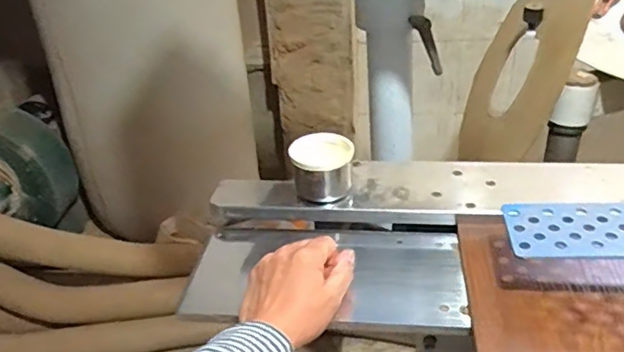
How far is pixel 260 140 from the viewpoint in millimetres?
2314

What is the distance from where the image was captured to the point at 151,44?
5.474 feet

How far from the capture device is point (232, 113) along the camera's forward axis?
221.8cm

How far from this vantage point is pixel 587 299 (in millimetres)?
510

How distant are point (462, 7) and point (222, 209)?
1.701 metres

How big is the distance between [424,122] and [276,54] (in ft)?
2.478

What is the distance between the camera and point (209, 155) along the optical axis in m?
2.267

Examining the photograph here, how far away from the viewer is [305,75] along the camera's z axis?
6.741ft

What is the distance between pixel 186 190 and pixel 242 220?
1.711m

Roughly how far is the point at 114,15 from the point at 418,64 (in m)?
1.210

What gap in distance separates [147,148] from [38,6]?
0.579 meters

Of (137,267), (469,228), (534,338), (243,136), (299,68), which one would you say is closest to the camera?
(534,338)

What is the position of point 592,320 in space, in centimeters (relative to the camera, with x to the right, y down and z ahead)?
(23.9, 12.3, 48.4)

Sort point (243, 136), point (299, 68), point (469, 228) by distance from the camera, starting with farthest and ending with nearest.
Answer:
point (243, 136) > point (299, 68) > point (469, 228)

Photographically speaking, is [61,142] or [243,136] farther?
[243,136]

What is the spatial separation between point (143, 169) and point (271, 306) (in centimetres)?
169.1

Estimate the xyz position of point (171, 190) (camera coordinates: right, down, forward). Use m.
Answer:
(-0.551, 0.058, 2.248)

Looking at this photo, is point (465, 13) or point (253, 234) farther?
point (465, 13)

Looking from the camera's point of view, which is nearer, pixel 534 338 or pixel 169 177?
pixel 534 338

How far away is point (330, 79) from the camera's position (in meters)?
2.044

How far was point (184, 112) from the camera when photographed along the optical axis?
2.018 m

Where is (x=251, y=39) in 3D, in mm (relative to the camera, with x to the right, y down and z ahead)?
(-219, -499, 2081)

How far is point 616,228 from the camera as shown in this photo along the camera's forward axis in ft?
1.655
